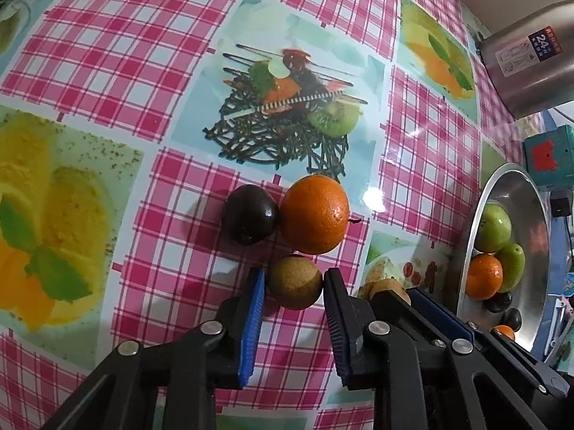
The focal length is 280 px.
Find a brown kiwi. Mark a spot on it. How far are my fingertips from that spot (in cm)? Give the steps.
Where the fingertips would meet: at (290, 274), depth ~ 13.1 cm
Brown kiwi: at (294, 282), depth ~ 11.6 cm
Ahead = object depth - fingertip depth = 11.6 - 13.1 = -1.5 cm
Right of the fingertips ~ 0.2 cm
Down from the fingertips ~ 0.0 cm
Total distance = sqrt(ahead**2 + right**2 + down**2) = sqrt((-1.5)**2 + 0.2**2 + 0.0**2) = 1.5 cm
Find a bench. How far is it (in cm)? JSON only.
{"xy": [115, 33], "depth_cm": 11.4}
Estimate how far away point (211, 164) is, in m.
0.131
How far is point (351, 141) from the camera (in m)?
0.162
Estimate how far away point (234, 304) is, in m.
0.100
